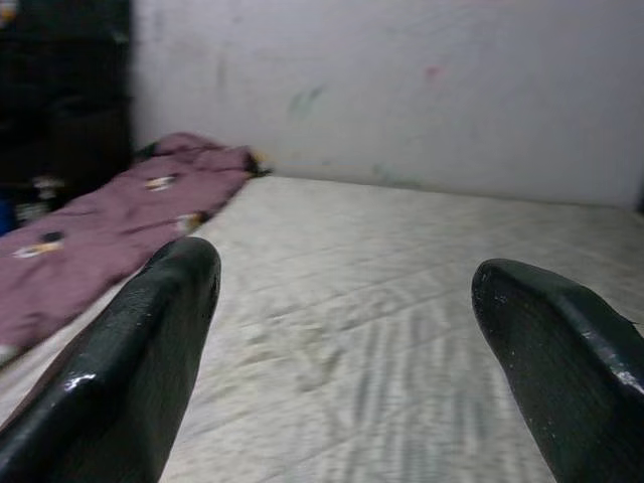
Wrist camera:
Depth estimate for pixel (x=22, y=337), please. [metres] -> 0.627m
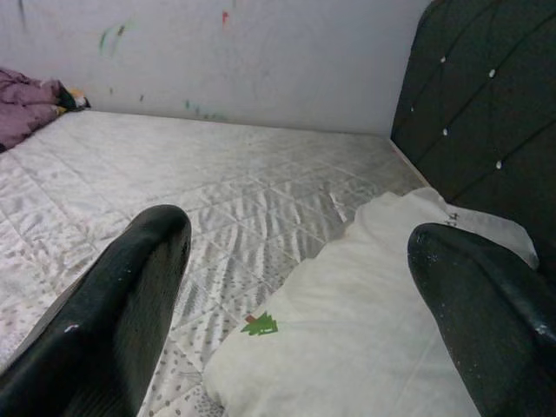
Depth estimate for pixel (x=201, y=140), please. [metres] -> 1.215m
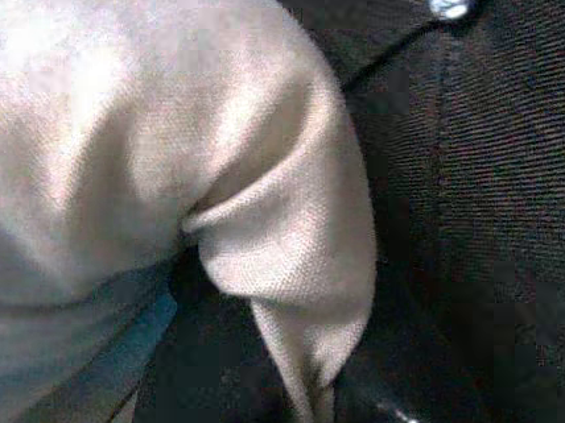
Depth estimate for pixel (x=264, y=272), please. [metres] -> 0.060m
